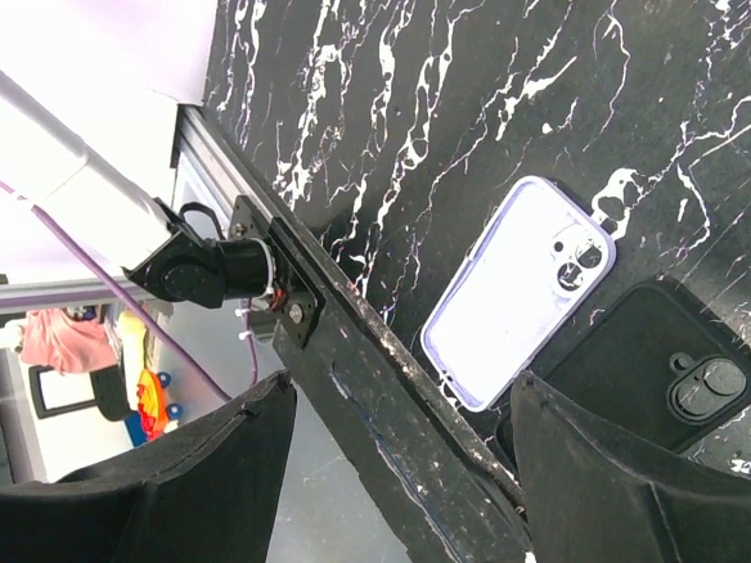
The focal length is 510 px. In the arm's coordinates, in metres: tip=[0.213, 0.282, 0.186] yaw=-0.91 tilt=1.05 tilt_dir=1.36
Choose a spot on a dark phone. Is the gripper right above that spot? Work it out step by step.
Dark phone: at (659, 369)
Spot straight below the gripper: (643, 323)
Gap right in the image: about 0.010 m
Gap up in the image: about -0.023 m
Image right, in the arm's axes = (cos(yaw), sin(yaw)) = (cos(-0.91), sin(-0.91)) = (0.614, -0.790)
Image up, in the arm's axes = (-sin(yaw), cos(yaw)) = (0.790, 0.614)
Move = gap right * image right + gap up * image up = 0.010 * (0.614, -0.790) + (-0.023) * (0.790, 0.614) = (-0.012, -0.022) m
New position = tip + move = (0.213, 0.282) + (-0.012, -0.022) = (0.201, 0.260) m
Length of the move = sqrt((-0.012)^2 + (-0.022)^2) = 0.025 m
Lined up (within 0.02 m)? 0.025 >= 0.02, so no
